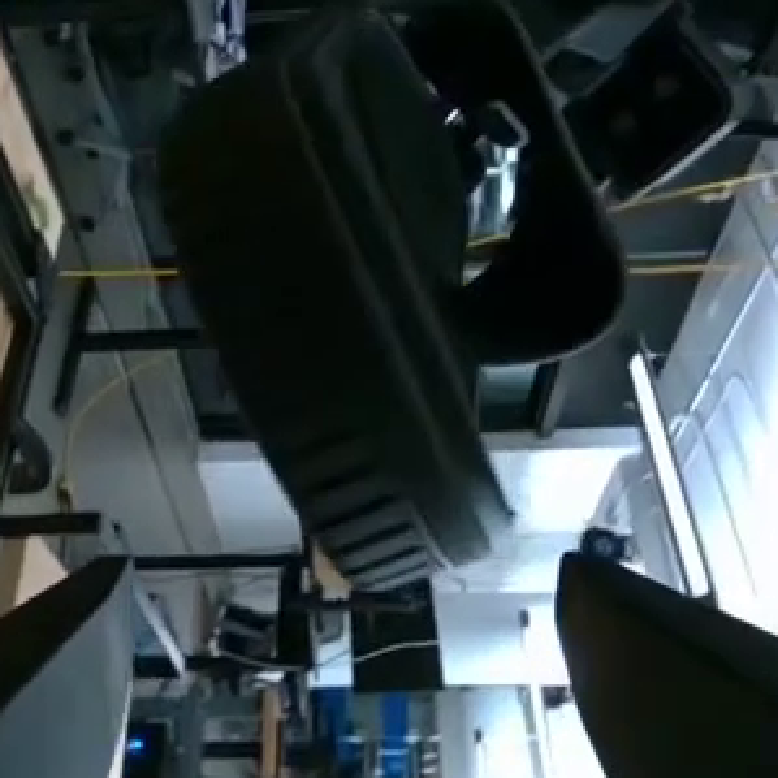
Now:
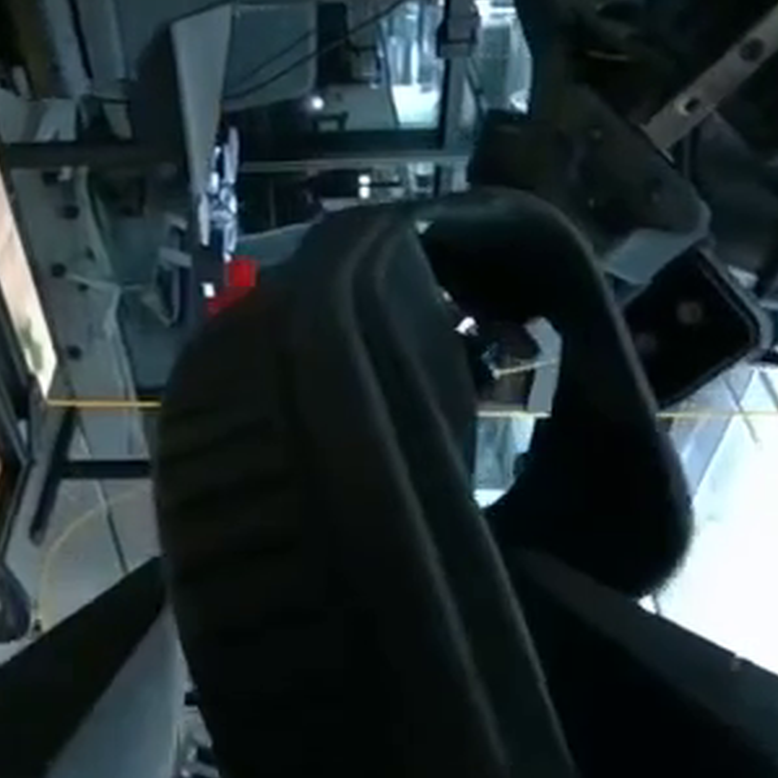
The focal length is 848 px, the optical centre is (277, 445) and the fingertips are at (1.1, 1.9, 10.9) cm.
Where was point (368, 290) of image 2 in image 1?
[308, 59]
